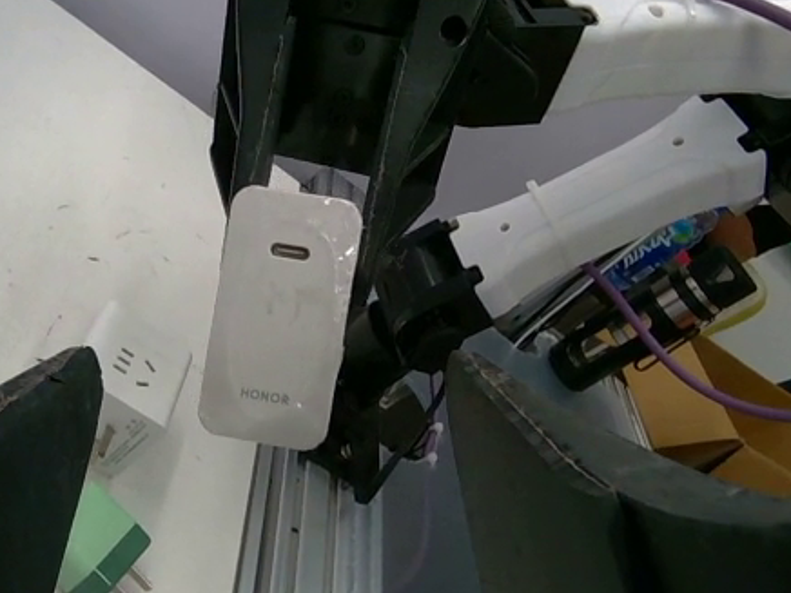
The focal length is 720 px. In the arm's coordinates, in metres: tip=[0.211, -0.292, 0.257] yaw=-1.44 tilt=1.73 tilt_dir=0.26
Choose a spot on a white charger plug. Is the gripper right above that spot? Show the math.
White charger plug: pixel (282, 314)
Where the gripper would land: (241, 390)
Offset right in the image ≈ -0.001 m
Offset up in the image ≈ 0.011 m
Image right, in the arm's axes = (cos(yaw), sin(yaw)) = (cos(-1.44), sin(-1.44)) = (0.130, -0.991)
Image up, in the arm's axes = (-sin(yaw), cos(yaw)) = (0.991, 0.130)
Move = offset right · image right + offset up · image up = -0.001 · (0.130, -0.991) + 0.011 · (0.991, 0.130) = (0.011, 0.002) m
Target = tip + move = (0.211, -0.292) + (0.011, 0.002) = (0.222, -0.290) m
Length of the move = √(0.011² + 0.002²) = 0.011 m
Lined up (within 0.02 m)? 0.011 < 0.02, so yes
